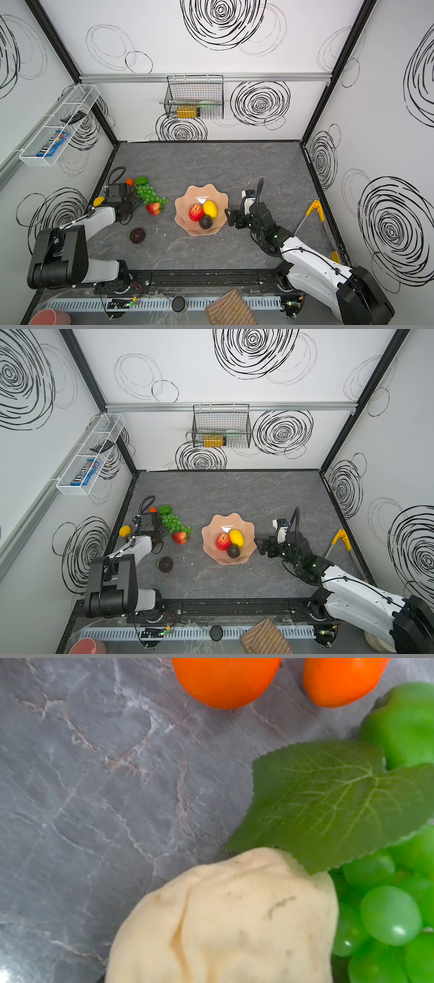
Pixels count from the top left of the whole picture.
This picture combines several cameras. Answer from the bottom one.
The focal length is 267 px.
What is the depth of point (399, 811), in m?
0.083
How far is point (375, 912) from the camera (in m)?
0.088
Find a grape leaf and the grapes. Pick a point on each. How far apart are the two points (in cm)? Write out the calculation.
Grape leaf: pixel (335, 799), depth: about 10.0 cm
Grapes: pixel (419, 943), depth: about 8.5 cm
Gap across the image: about 4.9 cm
Depth gap = 10.0 - 8.5 = 1.5 cm
Distance = sqrt(gap across the image^2 + depth gap^2) = sqrt(4.9^2 + 1.5^2) = 5.1 cm
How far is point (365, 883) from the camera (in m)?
0.099
